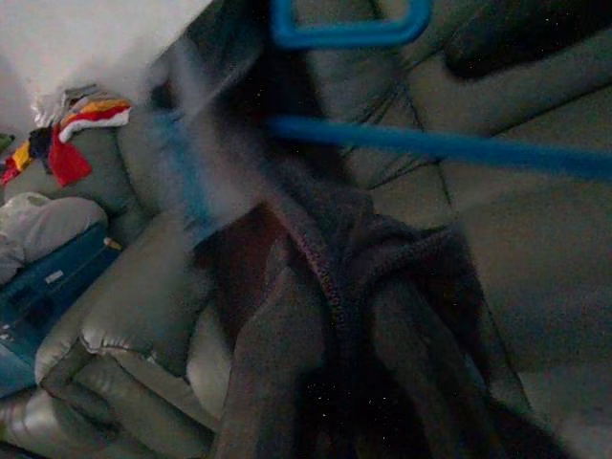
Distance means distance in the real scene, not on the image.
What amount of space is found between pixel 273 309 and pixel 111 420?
3.454 feet

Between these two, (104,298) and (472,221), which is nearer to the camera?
(472,221)

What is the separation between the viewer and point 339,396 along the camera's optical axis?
2.53 inches

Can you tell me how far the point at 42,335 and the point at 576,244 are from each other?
3.676 feet

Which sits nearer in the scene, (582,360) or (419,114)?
(582,360)

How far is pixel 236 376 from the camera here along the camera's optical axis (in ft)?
0.197

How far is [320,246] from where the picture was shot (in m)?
0.079

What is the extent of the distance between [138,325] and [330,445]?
754mm

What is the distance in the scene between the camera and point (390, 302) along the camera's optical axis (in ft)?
0.212

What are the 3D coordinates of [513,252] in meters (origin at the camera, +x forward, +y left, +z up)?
(0.521, -0.275, -0.030)

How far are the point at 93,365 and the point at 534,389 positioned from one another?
2.660 feet

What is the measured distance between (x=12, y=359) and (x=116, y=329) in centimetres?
43.3

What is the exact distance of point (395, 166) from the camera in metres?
0.901

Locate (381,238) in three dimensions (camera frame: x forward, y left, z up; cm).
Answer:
(8.4, -1.5, -0.2)

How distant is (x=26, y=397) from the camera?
0.943 metres

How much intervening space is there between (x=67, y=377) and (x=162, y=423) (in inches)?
9.00

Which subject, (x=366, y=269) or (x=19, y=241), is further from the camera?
(x=19, y=241)

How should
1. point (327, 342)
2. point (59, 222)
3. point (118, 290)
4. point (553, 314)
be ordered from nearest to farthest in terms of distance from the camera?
1. point (327, 342)
2. point (553, 314)
3. point (118, 290)
4. point (59, 222)

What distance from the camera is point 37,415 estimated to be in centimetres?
88.8

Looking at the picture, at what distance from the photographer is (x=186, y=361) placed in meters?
0.723

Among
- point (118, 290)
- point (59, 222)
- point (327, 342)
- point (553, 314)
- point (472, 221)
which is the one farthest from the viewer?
point (59, 222)

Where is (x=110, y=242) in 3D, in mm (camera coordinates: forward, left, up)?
(1240, 636, -38)

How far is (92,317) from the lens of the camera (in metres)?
0.778
